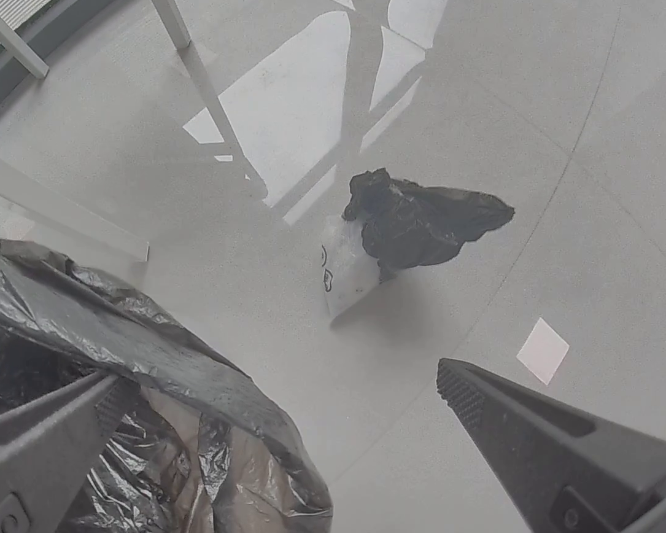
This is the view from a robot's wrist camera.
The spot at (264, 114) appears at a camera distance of 0.40 m.
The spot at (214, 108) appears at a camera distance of 0.40 m.
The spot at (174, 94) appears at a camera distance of 0.40 m.
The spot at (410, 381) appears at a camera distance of 0.36 m.
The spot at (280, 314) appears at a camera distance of 0.36 m.
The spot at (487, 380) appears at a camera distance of 0.08 m.
